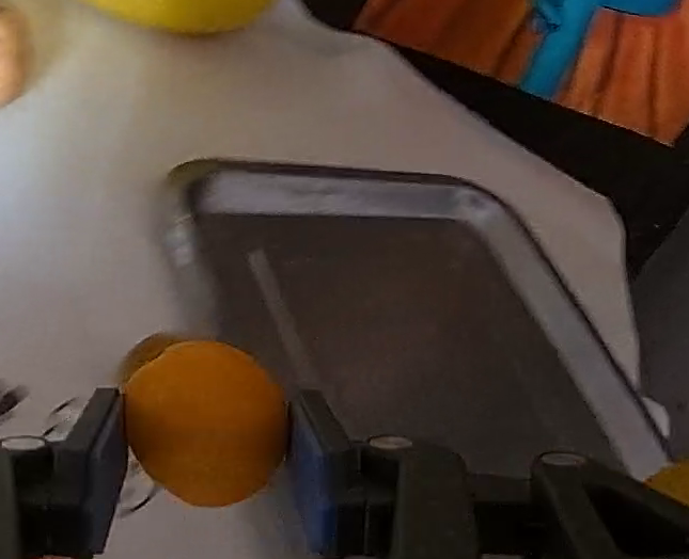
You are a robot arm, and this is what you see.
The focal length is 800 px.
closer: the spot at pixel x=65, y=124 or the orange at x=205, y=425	the orange at x=205, y=425
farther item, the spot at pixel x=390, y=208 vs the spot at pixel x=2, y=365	the spot at pixel x=390, y=208
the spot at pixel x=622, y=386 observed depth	35.8 centimeters
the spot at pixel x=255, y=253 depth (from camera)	33.7 centimeters
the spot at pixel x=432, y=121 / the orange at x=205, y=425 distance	42.7 centimeters
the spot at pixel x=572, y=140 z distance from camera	108.9 centimeters
